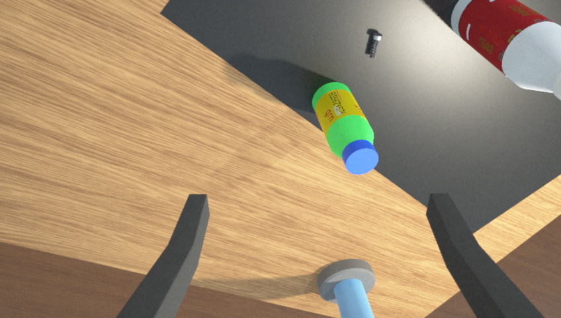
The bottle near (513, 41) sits 0.263 m from the gripper's fingertips.
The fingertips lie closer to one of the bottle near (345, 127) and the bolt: the bottle.
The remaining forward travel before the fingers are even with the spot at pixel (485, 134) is 0.324 m.
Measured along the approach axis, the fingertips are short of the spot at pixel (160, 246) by 0.260 m.
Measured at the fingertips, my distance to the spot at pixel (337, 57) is 0.282 m.
